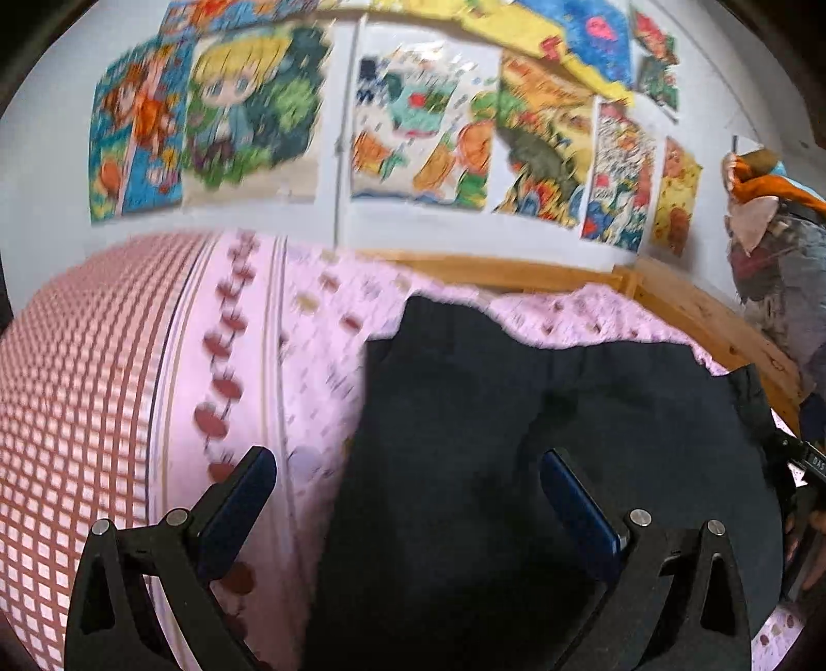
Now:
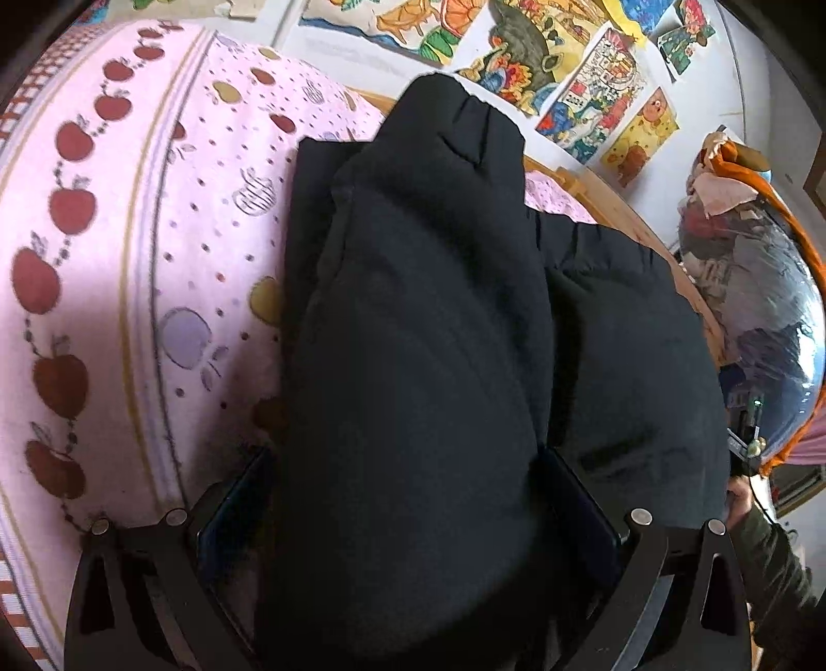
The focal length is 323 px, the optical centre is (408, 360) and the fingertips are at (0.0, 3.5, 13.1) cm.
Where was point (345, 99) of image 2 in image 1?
[398, 283]
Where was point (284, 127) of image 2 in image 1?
[353, 325]
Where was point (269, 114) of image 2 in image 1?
[340, 317]
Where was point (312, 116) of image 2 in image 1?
[373, 310]
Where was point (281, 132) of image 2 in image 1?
[352, 330]
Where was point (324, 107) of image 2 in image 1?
[382, 297]
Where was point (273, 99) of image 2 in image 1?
[341, 302]
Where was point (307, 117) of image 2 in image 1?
[369, 312]
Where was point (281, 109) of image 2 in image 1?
[348, 310]
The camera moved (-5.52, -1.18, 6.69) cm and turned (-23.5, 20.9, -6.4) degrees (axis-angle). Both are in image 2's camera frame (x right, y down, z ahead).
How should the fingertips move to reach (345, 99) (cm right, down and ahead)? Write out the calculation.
In image 1: (398, 283)
Lens distortion: too large to triangulate
Depth ≈ 19.8 cm
Right of the camera ≈ -5.3 cm
Down from the camera ≈ -21.7 cm
From the fingertips = (right, down, depth) - fingertips = (-5.3, -21.7, 19.8) - (0.0, 3.5, 13.1) = (-5.3, -25.2, 6.7) cm
If I closed now, would that point be between the fingertips? no
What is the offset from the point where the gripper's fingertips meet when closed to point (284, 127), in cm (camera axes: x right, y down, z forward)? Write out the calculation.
In image 1: (353, 325)
Lens distortion: too large to triangulate
Depth ≈ 13.2 cm
Right of the camera ≈ -6.8 cm
Down from the camera ≈ -12.8 cm
From the fingertips = (right, down, depth) - fingertips = (-6.8, -12.8, 13.2) - (0.0, 3.5, 13.1) = (-6.8, -16.3, 0.1) cm
If I closed now, would that point be between the fingertips? no
